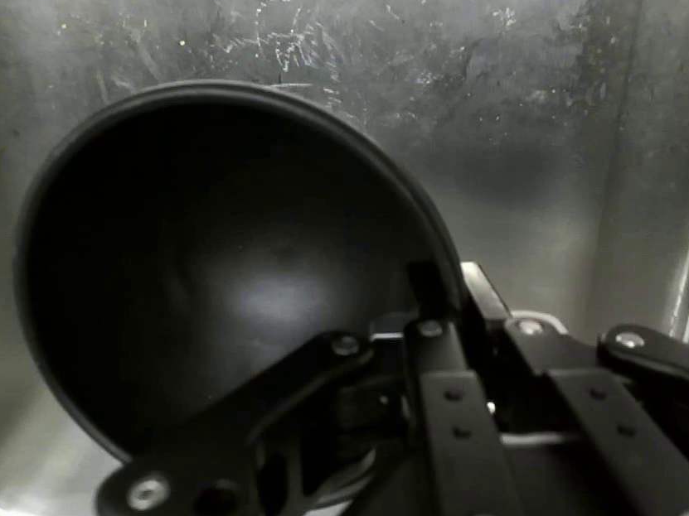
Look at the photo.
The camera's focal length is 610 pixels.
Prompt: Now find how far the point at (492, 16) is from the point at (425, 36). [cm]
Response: 3

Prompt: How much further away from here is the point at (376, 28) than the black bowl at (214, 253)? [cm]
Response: 11

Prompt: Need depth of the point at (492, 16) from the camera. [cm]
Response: 30

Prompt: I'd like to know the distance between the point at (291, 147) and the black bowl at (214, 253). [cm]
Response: 5

